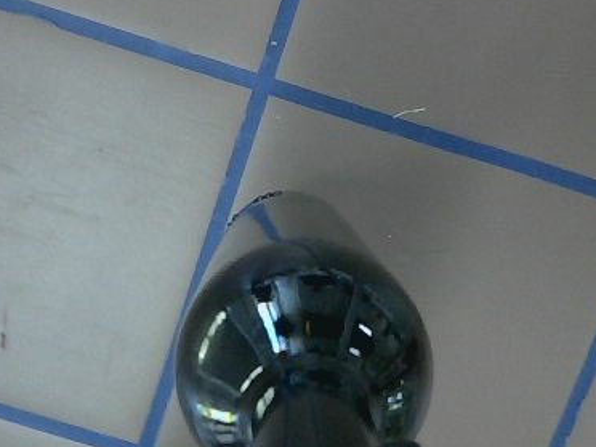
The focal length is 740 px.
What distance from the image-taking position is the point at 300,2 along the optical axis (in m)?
0.422

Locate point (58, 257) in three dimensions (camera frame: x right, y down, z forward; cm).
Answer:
(-14.4, 2.0, 43.9)

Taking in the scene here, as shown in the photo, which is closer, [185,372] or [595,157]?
[185,372]

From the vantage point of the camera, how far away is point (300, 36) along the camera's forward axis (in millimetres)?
425

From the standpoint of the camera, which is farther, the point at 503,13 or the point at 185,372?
the point at 503,13

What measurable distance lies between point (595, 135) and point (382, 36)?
13.7 cm

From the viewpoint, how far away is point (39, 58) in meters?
0.420

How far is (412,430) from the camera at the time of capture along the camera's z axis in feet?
0.685

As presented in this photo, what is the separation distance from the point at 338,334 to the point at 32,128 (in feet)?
0.974

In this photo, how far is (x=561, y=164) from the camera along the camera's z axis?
44.2 cm

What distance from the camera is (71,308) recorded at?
1.456 ft

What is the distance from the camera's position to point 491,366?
45.9cm

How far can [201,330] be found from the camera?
0.670 ft

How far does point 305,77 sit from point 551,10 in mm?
145

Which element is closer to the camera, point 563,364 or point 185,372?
point 185,372

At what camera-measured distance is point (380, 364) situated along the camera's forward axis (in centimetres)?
19.9

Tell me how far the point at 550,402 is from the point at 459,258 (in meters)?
0.108

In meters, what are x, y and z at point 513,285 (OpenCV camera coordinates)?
(0.129, 0.037, 0.452)

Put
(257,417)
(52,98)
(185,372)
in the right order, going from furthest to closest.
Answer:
(52,98) > (185,372) > (257,417)

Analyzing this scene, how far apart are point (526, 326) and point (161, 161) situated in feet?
0.789

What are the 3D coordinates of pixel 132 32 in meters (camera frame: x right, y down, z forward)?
(-0.095, -0.109, 0.420)

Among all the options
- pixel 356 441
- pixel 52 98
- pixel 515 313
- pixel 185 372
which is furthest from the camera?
pixel 515 313

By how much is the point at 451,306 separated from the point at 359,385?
27.6 centimetres
